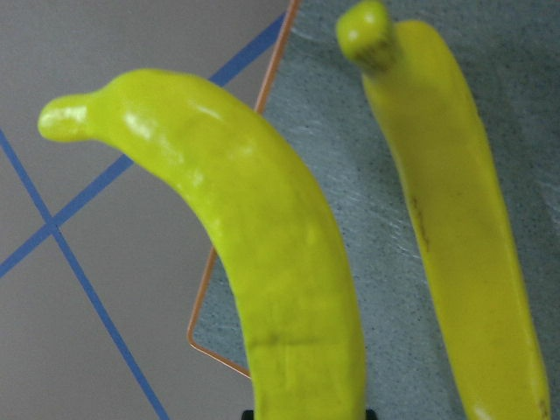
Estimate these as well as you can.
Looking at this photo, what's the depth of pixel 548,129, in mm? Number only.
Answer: 159
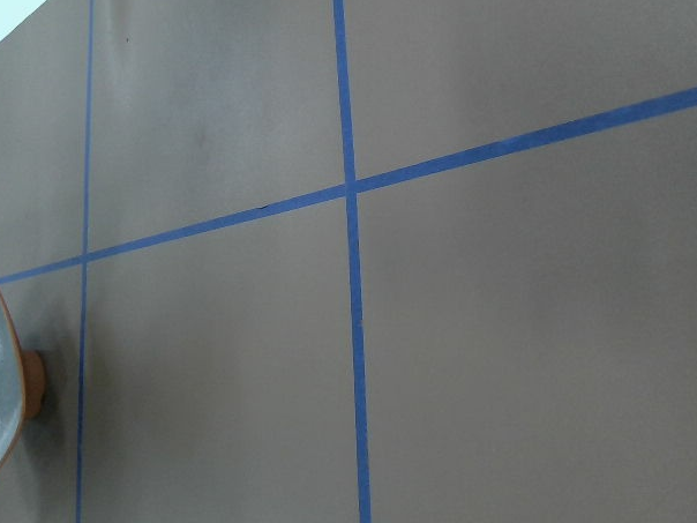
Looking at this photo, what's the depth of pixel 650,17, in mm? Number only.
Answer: 291
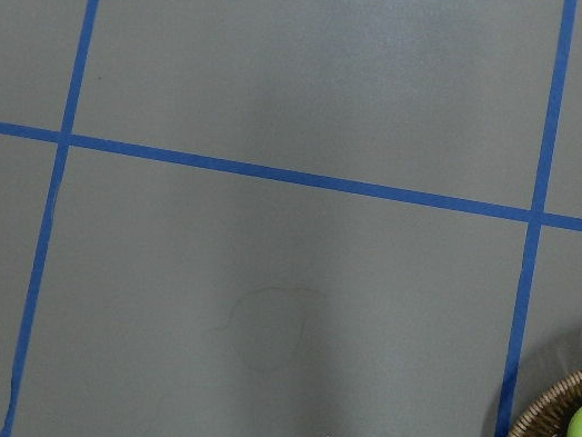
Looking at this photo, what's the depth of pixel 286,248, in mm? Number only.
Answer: 426
